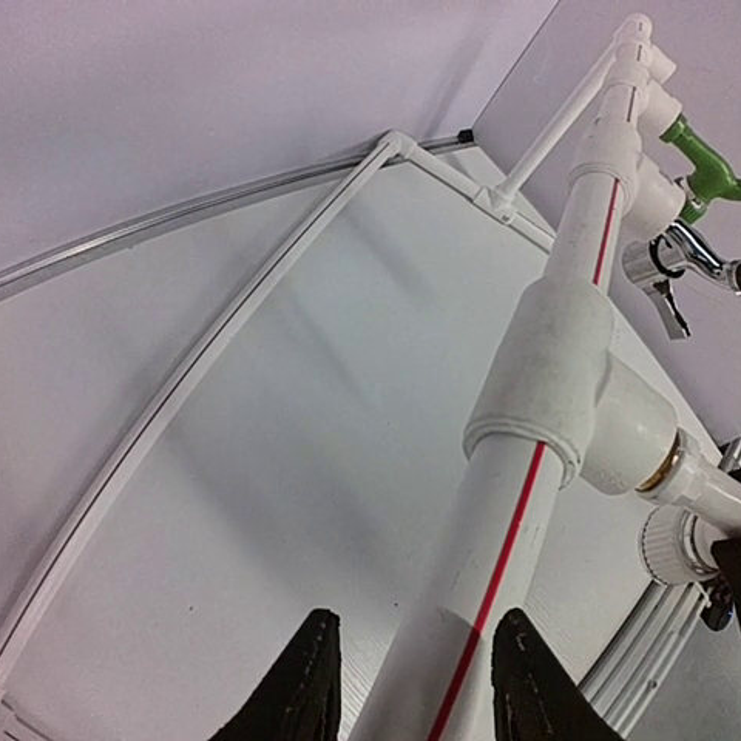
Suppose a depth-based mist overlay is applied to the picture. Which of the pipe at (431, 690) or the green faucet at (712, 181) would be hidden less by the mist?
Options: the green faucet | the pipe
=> the pipe
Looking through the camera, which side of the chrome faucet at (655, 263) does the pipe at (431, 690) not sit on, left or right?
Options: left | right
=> right
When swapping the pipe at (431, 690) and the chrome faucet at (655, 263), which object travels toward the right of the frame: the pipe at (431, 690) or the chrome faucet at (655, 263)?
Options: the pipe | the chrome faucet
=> the pipe
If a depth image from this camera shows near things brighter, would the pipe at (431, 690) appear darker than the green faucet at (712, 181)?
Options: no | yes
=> no
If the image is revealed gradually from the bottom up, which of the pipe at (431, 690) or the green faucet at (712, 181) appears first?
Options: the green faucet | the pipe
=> the pipe
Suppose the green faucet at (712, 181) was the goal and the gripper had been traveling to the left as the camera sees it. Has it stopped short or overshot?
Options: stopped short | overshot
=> overshot
